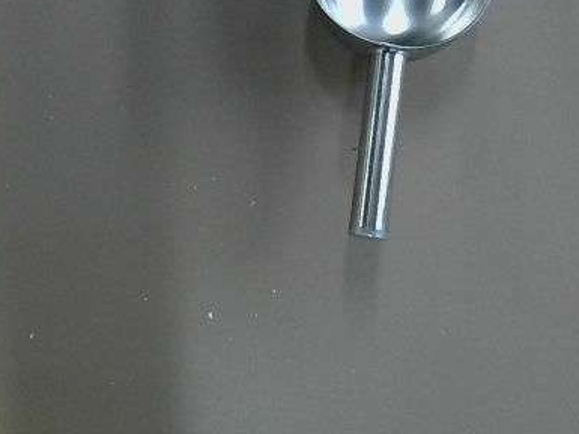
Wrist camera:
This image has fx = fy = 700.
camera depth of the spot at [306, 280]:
38.6 cm
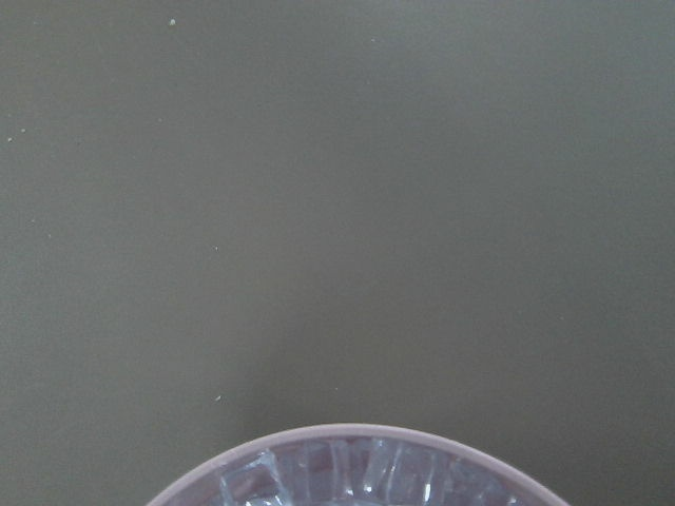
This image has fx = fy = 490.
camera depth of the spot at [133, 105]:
29.2 cm
